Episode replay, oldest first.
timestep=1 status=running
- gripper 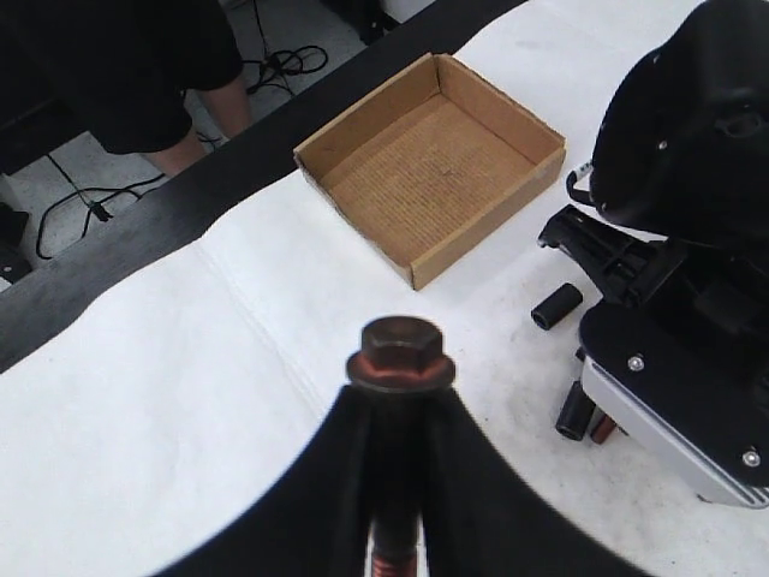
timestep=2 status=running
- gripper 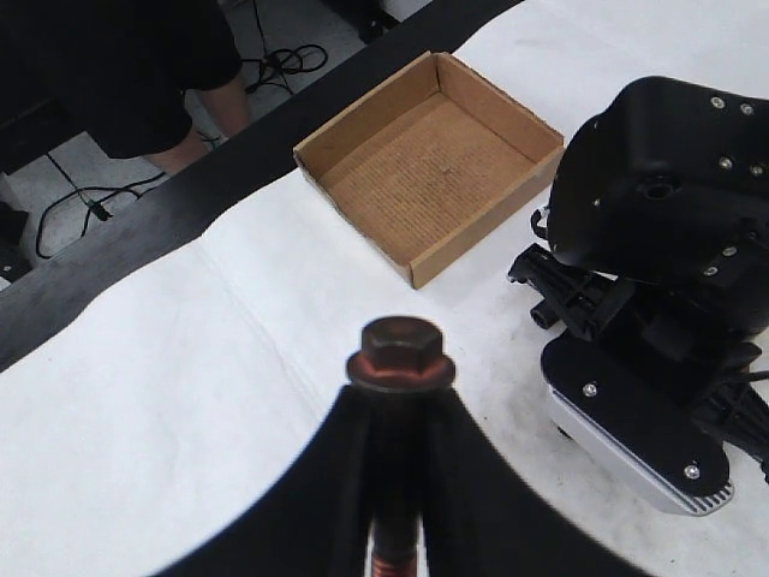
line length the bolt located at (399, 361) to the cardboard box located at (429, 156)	41.8 centimetres.
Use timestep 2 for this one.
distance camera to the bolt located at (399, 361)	10.4 centimetres.
